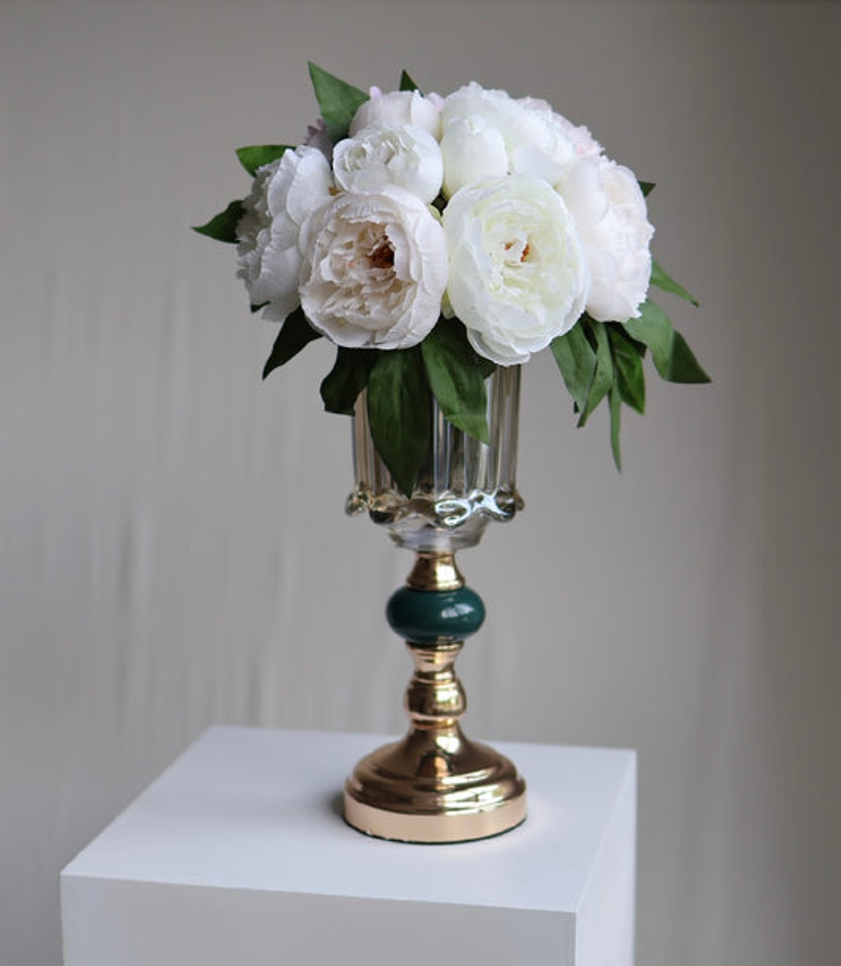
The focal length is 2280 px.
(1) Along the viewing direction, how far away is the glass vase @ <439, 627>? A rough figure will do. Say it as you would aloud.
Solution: one hundred fifty-four centimetres
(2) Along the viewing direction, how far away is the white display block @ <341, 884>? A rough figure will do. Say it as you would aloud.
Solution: one hundred forty-seven centimetres
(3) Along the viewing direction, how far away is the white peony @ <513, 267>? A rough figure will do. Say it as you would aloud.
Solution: one hundred forty centimetres
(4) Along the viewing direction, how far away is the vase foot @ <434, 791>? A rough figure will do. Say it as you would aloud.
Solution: one hundred fifty-three centimetres
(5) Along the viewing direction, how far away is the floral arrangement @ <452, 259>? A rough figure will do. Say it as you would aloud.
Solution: one hundred thirty-nine centimetres
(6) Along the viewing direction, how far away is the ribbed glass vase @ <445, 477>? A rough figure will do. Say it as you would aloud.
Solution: one hundred forty-eight centimetres
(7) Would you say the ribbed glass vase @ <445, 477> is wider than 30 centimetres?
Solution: no
